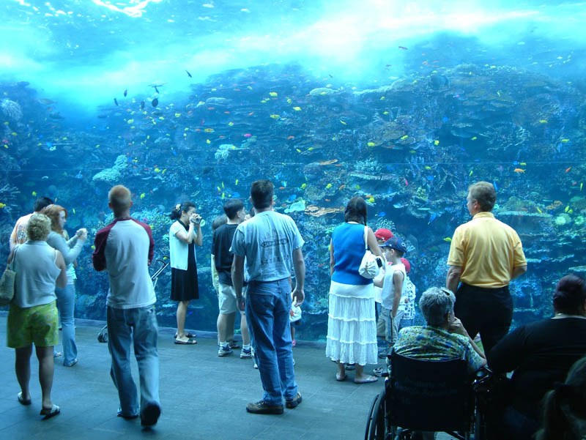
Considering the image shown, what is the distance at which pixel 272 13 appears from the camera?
44.2 ft

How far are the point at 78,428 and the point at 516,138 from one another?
11806 millimetres

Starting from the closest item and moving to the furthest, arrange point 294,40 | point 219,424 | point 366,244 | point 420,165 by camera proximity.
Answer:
1. point 219,424
2. point 366,244
3. point 420,165
4. point 294,40

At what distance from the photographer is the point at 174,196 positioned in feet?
43.3

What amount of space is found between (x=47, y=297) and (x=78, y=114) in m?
14.4

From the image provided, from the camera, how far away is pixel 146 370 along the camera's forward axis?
9.96ft

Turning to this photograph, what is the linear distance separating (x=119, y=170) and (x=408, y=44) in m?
9.64

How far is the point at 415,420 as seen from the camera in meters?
2.11

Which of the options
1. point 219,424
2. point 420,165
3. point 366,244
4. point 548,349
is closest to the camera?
point 548,349

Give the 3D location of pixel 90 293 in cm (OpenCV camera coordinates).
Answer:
(-568, 205, 1245)

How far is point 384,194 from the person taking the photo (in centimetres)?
1086

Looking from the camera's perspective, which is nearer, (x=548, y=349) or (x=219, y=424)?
(x=548, y=349)

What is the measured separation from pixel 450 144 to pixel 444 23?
344cm

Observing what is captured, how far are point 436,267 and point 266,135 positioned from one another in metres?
6.17

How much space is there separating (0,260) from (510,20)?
14.9 meters

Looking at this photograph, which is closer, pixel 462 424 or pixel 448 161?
pixel 462 424

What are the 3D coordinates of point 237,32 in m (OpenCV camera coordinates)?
(-1.78, -6.05, 14.30)

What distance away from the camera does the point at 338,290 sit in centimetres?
390

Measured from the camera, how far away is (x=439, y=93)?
12281 millimetres

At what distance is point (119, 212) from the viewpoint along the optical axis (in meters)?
3.07

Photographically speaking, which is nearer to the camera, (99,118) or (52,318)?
(52,318)

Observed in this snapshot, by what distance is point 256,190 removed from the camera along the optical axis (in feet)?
11.0

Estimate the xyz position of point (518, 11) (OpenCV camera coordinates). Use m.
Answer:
(6.04, -5.59, 11.89)
